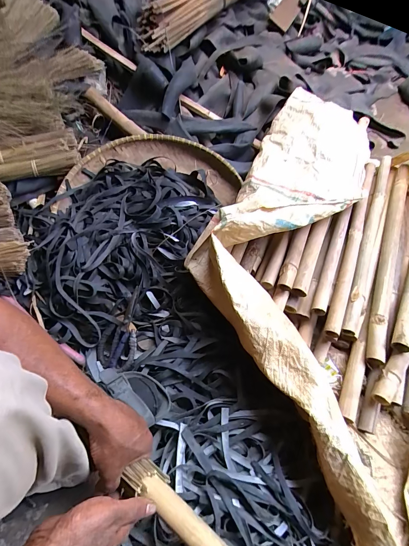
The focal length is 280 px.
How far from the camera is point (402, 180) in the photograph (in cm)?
83.6

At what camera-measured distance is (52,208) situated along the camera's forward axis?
2.463 ft

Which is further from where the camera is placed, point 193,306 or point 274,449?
point 193,306

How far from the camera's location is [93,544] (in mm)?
301

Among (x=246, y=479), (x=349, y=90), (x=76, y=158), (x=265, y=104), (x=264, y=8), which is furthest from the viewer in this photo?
(x=264, y=8)

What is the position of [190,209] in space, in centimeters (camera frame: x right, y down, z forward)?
(-3.6, -16.9, 74.9)

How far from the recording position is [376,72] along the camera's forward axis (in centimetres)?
126.8

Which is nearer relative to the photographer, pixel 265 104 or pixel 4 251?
pixel 4 251

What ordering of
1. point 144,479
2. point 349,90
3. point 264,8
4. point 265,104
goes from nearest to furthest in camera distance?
point 144,479, point 265,104, point 349,90, point 264,8

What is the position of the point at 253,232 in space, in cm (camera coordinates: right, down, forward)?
(10.4, -8.5, 59.6)

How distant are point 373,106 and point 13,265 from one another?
141.7 cm

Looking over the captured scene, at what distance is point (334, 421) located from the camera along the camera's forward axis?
0.426 metres

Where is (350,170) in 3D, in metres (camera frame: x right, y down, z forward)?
(0.438, -0.307, 0.846)

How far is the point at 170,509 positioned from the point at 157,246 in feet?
1.701

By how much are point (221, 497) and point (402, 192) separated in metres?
0.881

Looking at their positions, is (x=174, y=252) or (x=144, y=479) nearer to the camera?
(x=144, y=479)

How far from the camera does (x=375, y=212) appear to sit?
787mm

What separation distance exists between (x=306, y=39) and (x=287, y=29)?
6.07 inches

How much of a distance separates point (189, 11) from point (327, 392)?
1.288 m

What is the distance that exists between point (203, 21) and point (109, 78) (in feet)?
1.815

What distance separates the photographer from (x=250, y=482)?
473 mm

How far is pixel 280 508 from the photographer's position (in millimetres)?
457

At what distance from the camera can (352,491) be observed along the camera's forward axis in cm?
41.4
